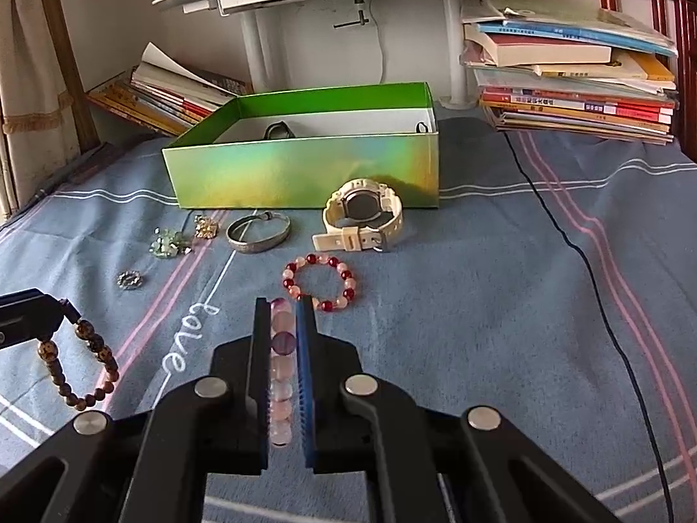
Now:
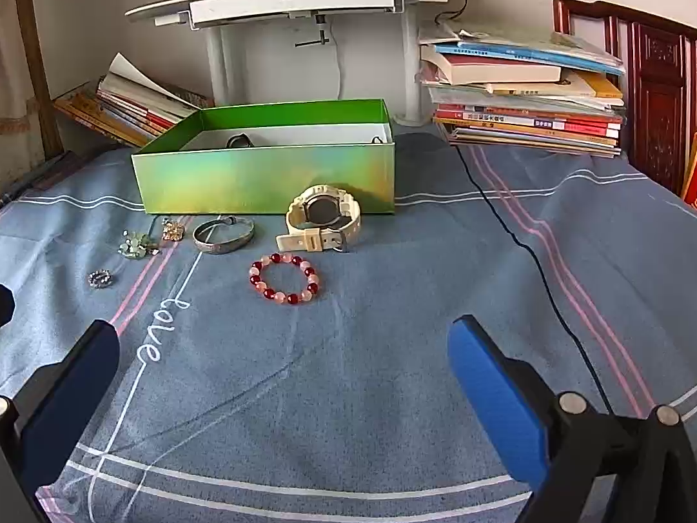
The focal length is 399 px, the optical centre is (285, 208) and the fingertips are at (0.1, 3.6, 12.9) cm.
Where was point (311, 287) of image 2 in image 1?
[347, 293]
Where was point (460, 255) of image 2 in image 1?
[507, 256]
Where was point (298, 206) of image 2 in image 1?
[336, 202]
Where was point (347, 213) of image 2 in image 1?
[389, 209]
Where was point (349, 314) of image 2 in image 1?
[386, 324]
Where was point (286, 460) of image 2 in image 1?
[306, 488]
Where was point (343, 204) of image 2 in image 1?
[384, 199]
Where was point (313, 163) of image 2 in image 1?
[352, 154]
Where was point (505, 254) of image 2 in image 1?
[554, 256]
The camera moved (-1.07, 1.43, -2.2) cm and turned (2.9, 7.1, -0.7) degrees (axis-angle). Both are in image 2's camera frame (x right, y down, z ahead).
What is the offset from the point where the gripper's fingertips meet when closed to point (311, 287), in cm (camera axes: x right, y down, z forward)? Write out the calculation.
In image 1: (347, 293)
Lens distortion: small
Corrected for the turn = (347, 293) rotated by (-2.9, -7.1, 0.7) degrees = (296, 314)
Shift in y = 314 - 287 = 27 px
Pixels from centre = 314 - 208 = 106 px
Depth = (focal length * move down - pixels from centre * move ahead) / shift = (399 * 1.43 - 106 * (-2.2)) / 27 = (570.57 - (-233.2)) / 27 = 803.77 / 27 = 29.8 cm
Right of the camera = (x - centre x) * depth / focal length = (311 - 285) * 29.8 / 399 = 1.9 cm
Down from the camera = (y - centre y) * depth / focal length = (287 - 208) * 29.8 / 399 = 5.9 cm
From the fingertips = (right, down, depth) - fingertips = (1.9, 5.9, 29.8) - (0.1, 3.6, 12.9) = (1.8, 2.3, 16.9) cm
Is that point where the fingertips would close? no
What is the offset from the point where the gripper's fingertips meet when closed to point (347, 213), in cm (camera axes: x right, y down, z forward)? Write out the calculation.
In image 1: (389, 209)
Lens distortion: small
Corrected for the turn = (389, 209) rotated by (-2.9, -7.1, 0.7) degrees = (338, 230)
Shift in y = 230 - 213 = 17 px
Pixels from centre = 230 - 208 = 22 px
Depth = (focal length * move down - pixels from centre * move ahead) / shift = (399 * 1.43 - 22 * (-2.2)) / 17 = (570.57 - (-48.4)) / 17 = 618.97 / 17 = 36.4 cm
Right of the camera = (x - centre x) * depth / focal length = (347 - 285) * 36.4 / 399 = 5.7 cm
Down from the camera = (y - centre y) * depth / focal length = (213 - 208) * 36.4 / 399 = 0.5 cm
From the fingertips = (right, down, depth) - fingertips = (5.7, 0.5, 36.4) - (0.1, 3.6, 12.9) = (5.6, -3.1, 23.5) cm
Is that point where the fingertips would close? no
